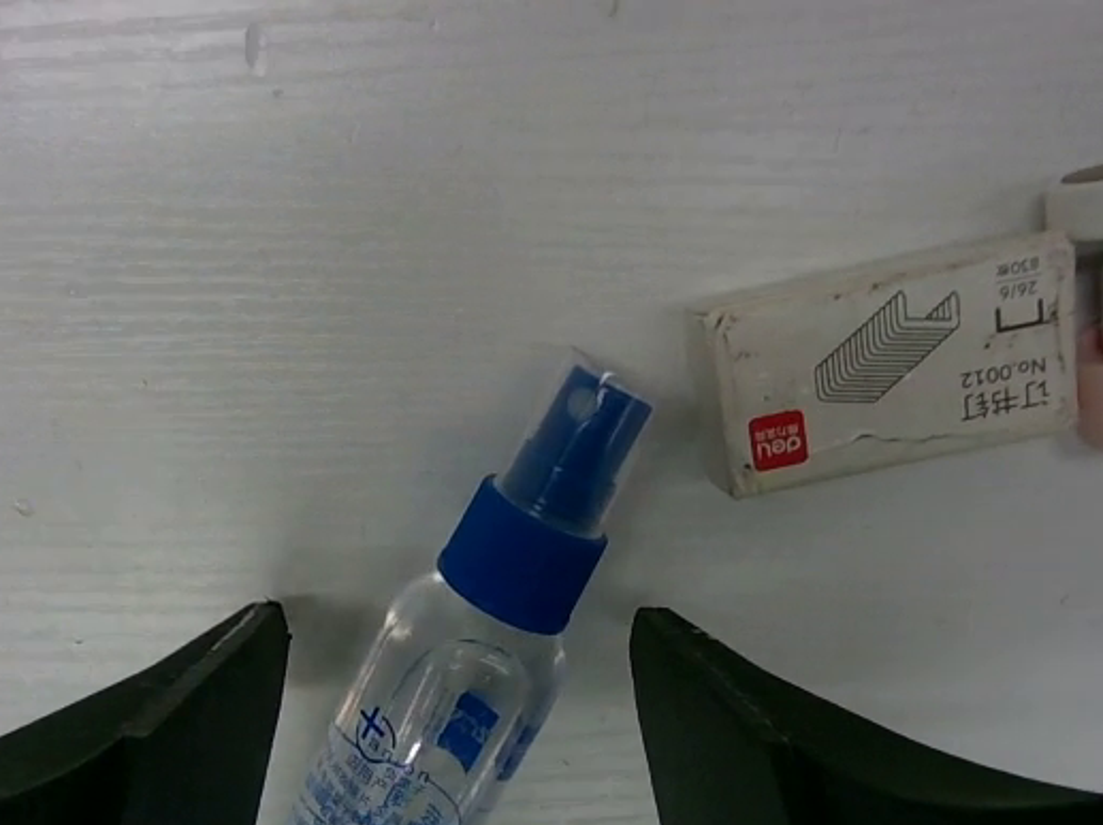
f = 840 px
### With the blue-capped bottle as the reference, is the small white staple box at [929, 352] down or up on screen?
up

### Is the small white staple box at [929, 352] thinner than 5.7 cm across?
yes

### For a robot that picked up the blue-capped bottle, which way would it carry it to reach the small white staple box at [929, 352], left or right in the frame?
right

